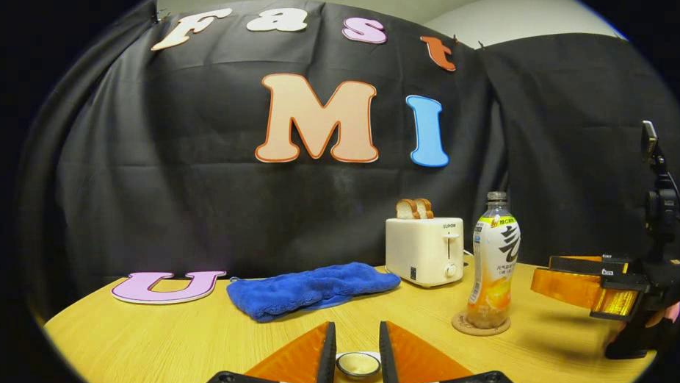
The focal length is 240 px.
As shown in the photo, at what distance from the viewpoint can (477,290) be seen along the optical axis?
264 millimetres

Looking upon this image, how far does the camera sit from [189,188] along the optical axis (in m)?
0.602

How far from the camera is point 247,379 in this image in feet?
0.183

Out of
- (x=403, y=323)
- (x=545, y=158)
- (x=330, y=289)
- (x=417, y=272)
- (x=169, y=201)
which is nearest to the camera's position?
(x=403, y=323)

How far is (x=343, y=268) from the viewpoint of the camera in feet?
1.611

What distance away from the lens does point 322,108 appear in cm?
69.4

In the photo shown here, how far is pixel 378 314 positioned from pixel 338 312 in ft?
0.237

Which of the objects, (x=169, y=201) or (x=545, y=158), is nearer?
(x=169, y=201)

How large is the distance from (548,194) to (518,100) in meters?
0.586

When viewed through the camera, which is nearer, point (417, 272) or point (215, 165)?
point (417, 272)

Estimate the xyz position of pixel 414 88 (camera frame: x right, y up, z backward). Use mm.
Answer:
(283, 476, -825)

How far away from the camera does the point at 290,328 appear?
302 millimetres

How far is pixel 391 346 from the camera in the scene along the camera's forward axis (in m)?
0.096

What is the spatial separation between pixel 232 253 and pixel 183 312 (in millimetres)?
322

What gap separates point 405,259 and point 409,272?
0.041 meters

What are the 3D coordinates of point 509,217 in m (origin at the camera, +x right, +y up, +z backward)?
(0.228, -0.032, -0.256)

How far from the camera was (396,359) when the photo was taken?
81mm

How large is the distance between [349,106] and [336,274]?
578 mm

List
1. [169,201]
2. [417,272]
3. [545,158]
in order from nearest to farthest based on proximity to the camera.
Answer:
[417,272]
[169,201]
[545,158]

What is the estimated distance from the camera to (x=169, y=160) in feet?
1.919

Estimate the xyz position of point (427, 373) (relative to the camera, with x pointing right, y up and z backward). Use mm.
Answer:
(37, -87, -66)

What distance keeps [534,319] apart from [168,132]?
40.62 inches

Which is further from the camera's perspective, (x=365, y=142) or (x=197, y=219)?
(x=365, y=142)
